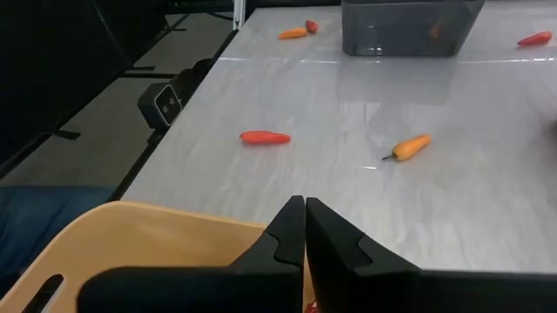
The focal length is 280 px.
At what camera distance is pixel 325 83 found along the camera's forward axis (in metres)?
0.419

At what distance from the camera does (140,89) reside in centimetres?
208.6

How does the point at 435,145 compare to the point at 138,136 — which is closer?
the point at 435,145

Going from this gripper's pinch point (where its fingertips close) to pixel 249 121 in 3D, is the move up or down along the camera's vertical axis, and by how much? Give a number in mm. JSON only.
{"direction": "up", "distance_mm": 67}

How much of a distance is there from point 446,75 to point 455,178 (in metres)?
0.199

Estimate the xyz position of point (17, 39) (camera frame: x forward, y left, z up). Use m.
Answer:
(1.616, 1.501, 0.682)

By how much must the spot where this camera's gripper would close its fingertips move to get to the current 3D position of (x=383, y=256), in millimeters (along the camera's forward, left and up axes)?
(-46, -13, -3)

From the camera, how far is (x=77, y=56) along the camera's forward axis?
6.407ft

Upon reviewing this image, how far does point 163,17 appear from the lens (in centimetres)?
274.6

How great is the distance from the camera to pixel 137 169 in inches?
13.26

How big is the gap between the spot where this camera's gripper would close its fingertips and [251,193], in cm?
18.6

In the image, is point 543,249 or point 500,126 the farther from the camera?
point 500,126

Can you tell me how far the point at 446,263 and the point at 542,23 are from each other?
516mm

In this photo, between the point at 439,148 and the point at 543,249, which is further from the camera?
the point at 439,148

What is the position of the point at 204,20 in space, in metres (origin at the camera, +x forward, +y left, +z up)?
(2.965, 0.788, 1.451)

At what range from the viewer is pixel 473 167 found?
28.6 centimetres

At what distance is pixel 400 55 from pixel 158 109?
0.370 meters

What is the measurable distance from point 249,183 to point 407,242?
16.0 centimetres

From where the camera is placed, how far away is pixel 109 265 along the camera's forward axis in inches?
7.95

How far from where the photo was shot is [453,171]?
0.285 meters

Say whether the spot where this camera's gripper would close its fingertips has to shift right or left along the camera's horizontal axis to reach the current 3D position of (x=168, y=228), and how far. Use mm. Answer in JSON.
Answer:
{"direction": "left", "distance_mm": 87}

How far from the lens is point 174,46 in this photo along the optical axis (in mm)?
2580

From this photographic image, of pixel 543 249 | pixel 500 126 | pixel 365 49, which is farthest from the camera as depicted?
pixel 365 49

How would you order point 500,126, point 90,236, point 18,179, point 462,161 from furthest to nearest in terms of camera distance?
point 18,179 > point 500,126 > point 462,161 > point 90,236

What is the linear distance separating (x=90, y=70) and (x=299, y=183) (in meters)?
2.352

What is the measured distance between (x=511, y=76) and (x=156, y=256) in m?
0.486

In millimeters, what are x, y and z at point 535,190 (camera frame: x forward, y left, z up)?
(261, -239, -31)
